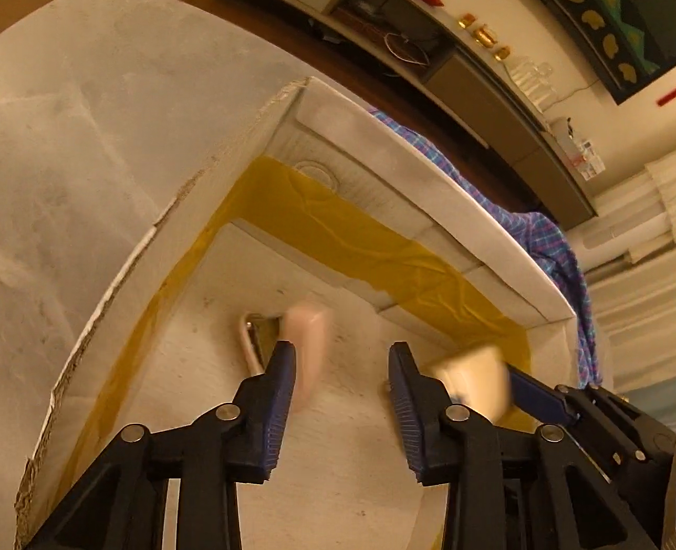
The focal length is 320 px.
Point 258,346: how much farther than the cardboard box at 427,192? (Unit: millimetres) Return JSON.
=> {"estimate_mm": 37}
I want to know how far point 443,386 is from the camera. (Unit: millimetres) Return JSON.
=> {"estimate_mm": 90}
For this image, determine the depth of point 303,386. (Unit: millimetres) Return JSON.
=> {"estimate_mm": 178}
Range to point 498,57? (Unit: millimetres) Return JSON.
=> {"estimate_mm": 1148}
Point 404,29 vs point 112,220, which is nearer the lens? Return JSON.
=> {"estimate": "point 112,220"}
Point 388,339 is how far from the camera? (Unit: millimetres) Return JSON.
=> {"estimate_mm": 238}
